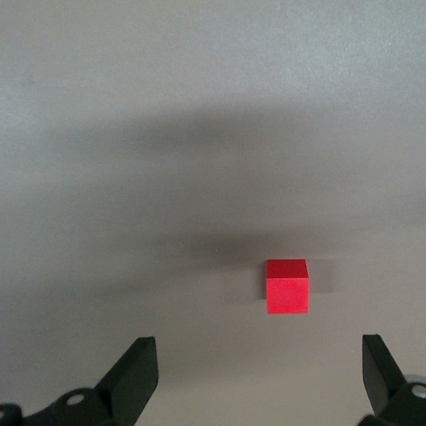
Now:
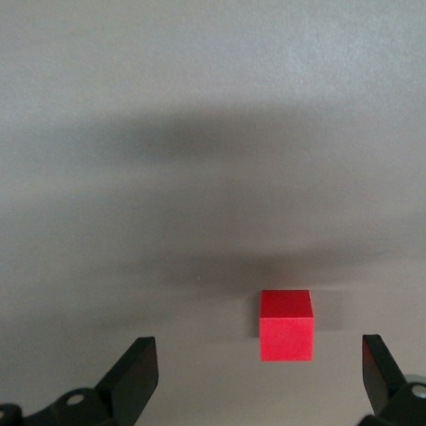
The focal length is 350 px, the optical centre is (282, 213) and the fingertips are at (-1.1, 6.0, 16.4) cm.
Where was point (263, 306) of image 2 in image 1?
[267, 273]
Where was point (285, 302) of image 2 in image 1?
[285, 269]
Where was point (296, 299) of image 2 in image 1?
[294, 266]
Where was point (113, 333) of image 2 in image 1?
[128, 297]
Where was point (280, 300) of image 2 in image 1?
[281, 267]
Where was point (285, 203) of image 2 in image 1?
[284, 188]
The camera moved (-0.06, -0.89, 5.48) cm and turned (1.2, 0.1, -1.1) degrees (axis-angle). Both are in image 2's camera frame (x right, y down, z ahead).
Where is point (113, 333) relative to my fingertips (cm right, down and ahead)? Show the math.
In image 1: (128, 297)
Lens distortion: small
Without the rotation = (128, 297) rotated by (-1.2, -0.1, 1.1) degrees = (125, 302)
Parallax in y = 302 - 333 = -31 px
Pixels from centre = 302 - 213 = 89 px
Depth = (focal length × move down - pixels from centre × move ahead) / parallax = (350 × (-0.89) - 89 × 5.48) / (-31) = (-311.5 - 487.72) / (-31) = -799.22 / (-31) = 25.8 cm
Right of the camera ≈ -12.7 cm
Down from the camera ≈ 8.9 cm
Offset = (right, down, depth) - fingertips = (-12.7, 8.9, 25.8) - (-1.1, 6.0, 16.4) = (-11.6, 2.9, 9.4) cm
Would the fingertips close on that exact spot? no
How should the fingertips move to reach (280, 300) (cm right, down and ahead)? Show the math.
In image 1: (281, 267)
Lens distortion: small
Without the rotation = (281, 267) rotated by (-1.2, -0.1, 1.1) degrees = (279, 274)
Parallax in y = 274 - 300 = -26 px
Pixels from centre = 274 - 213 = 61 px
Depth = (focal length × move down - pixels from centre × move ahead) / parallax = (350 × (-0.89) - 61 × 5.48) / (-26) = (-311.5 - 334.28) / (-26) = -645.78 / (-26) = 24.8 cm
Right of the camera = (x - centre x) × depth / focal length = (280 - 282) × 24.8 / 350 = -0.1 cm
Down from the camera = (y - centre y) × depth / focal length = (300 - 213) × 24.8 / 350 = 6.2 cm
Offset = (right, down, depth) - fingertips = (-0.1, 6.2, 24.8) - (-1.1, 6.0, 16.4) = (1.0, 0.2, 8.4) cm
Would the fingertips close on that exact spot? no
